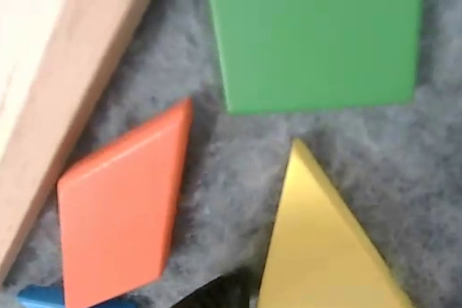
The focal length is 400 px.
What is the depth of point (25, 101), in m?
0.083
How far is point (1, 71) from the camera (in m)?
0.089
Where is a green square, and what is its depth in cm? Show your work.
Location: (294, 54)
Edge pixels: (220, 56), (416, 56)
Span in the image = 416 - 220 = 196 px
Real span ≈ 3.5 cm
Depth = focal length × real span / span in the image = 400 × 3.5 / 196 = 7.1 cm
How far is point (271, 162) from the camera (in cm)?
9.6
